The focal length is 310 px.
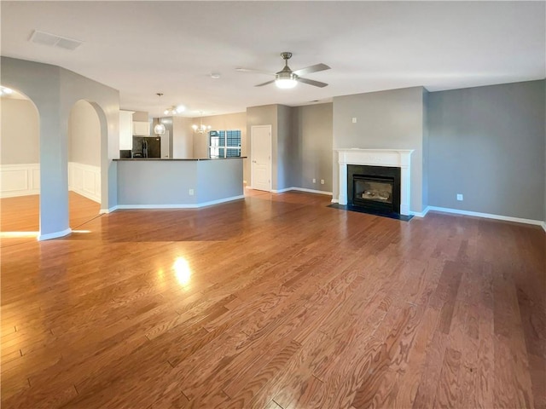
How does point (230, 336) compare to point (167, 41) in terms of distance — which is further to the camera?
point (167, 41)

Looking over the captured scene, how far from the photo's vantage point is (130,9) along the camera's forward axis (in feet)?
8.79

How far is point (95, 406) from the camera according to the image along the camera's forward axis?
1580 millimetres

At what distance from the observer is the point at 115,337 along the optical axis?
2160 millimetres

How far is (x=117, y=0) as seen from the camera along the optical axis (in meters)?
2.52

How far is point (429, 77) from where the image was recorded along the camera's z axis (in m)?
5.11

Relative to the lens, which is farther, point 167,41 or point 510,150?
point 510,150

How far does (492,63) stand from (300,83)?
2.98 meters

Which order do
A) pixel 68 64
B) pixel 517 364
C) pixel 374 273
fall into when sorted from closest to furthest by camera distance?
1. pixel 517 364
2. pixel 374 273
3. pixel 68 64

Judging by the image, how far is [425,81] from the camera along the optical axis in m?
5.36

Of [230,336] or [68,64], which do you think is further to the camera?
[68,64]

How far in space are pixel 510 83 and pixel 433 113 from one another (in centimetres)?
128

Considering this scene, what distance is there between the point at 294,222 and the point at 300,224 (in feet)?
0.51

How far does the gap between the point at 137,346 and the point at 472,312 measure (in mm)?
2589

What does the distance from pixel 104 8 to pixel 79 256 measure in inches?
109

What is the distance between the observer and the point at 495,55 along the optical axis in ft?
12.8

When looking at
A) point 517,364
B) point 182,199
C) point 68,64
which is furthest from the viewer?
point 182,199

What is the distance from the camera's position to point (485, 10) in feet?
8.79

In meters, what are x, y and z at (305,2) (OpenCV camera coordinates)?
(0.27, -1.67, 2.55)

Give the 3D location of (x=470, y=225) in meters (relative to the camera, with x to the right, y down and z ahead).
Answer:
(3.44, 0.36, 5.36)

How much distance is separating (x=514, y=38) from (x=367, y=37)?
1.60 m

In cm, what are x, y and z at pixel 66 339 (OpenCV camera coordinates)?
(-143, 94, 213)

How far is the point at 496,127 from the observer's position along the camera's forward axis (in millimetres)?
5645
